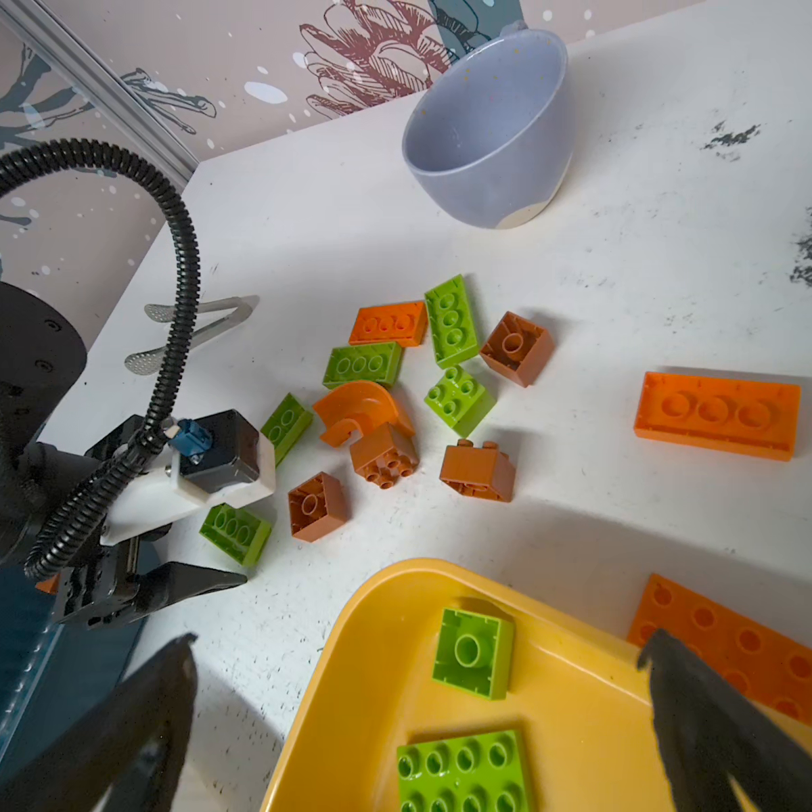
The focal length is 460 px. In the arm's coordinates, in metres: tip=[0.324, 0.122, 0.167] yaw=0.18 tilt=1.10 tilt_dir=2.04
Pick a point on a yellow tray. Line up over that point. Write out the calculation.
Yellow tray: at (576, 706)
Going straight down, the gripper lands at: (582, 681)
Error right in the picture: about -0.005 m
Error up in the picture: about -0.008 m
Picture right, in the arm's axes = (cos(yaw), sin(yaw)) = (cos(0.18), sin(0.18)) = (0.984, 0.179)
Picture up, in the arm's axes = (-sin(yaw), cos(yaw)) = (-0.179, 0.984)
Move = error right * picture right + error up * picture up = -0.005 * (0.984, 0.179) + (-0.008) * (-0.179, 0.984) = (-0.003, -0.009) m
New position = tip + move = (0.324, 0.122) + (-0.003, -0.009) = (0.321, 0.113) m
Distance to move = sqrt((-0.003)^2 + (-0.009)^2) = 0.009 m
Lined up before the move (within 0.02 m)? 0.009 < 0.02, so yes
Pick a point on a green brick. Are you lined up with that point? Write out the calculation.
Green brick: at (473, 655)
Going straight down, the gripper lands at: (582, 681)
Error right in the picture: about -0.047 m
Error up in the picture: about 0.012 m
Picture right, in the arm's axes = (cos(yaw), sin(yaw)) = (cos(0.18), sin(0.18)) = (0.984, 0.179)
Picture up, in the arm's axes = (-sin(yaw), cos(yaw)) = (-0.179, 0.984)
Move = error right * picture right + error up * picture up = -0.047 * (0.984, 0.179) + 0.012 * (-0.179, 0.984) = (-0.048, 0.003) m
New position = tip + move = (0.324, 0.122) + (-0.048, 0.003) = (0.276, 0.125) m
Distance to move = sqrt((-0.048)^2 + 0.003^2) = 0.048 m
Lined up (within 0.02 m)? 0.048 >= 0.02, so no
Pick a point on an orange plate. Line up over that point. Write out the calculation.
Orange plate: at (712, 413)
Going straight down, the gripper lands at: (582, 681)
Error right in the picture: about 0.083 m
Error up in the picture: about 0.102 m
Picture right, in the arm's axes = (cos(yaw), sin(yaw)) = (cos(0.18), sin(0.18)) = (0.984, 0.179)
Picture up, in the arm's axes = (-sin(yaw), cos(yaw)) = (-0.179, 0.984)
Move = error right * picture right + error up * picture up = 0.083 * (0.984, 0.179) + 0.102 * (-0.179, 0.984) = (0.063, 0.115) m
New position = tip + move = (0.324, 0.122) + (0.063, 0.115) = (0.387, 0.237) m
Distance to move = sqrt(0.063^2 + 0.115^2) = 0.131 m
Lined up before the move (within 0.02 m)? 0.131 >= 0.02, so no
